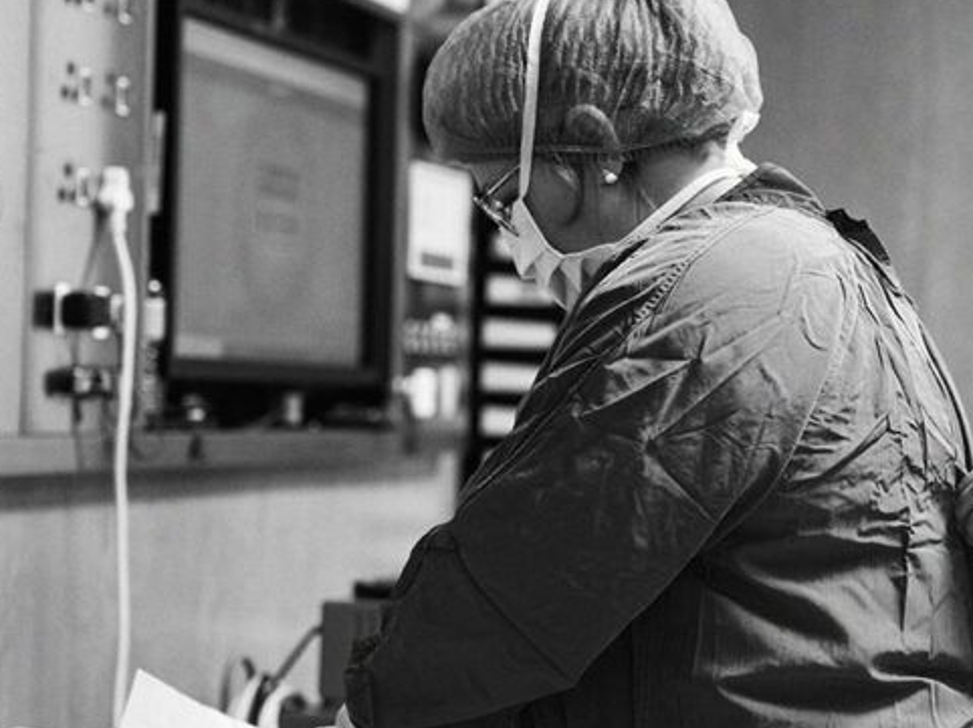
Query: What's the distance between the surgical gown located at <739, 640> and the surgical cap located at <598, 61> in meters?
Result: 0.44
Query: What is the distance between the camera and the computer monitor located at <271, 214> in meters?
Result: 3.31
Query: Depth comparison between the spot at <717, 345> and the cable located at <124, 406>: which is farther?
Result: cable located at <124, 406>
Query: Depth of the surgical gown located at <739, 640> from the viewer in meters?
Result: 2.11
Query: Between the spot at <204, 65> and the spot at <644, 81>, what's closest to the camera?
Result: spot at <644, 81>
